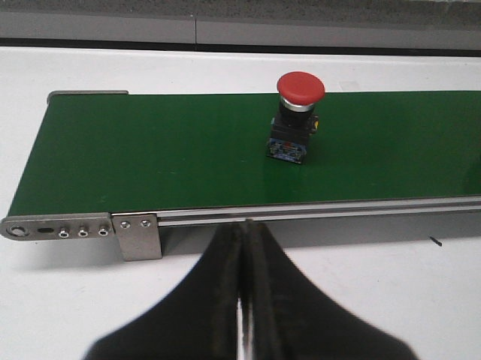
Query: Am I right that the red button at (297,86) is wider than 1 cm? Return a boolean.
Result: true
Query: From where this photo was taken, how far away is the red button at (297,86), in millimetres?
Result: around 280 mm
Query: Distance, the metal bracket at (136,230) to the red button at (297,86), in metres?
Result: around 0.171 m
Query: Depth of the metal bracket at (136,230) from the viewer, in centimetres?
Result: around 29.7 cm
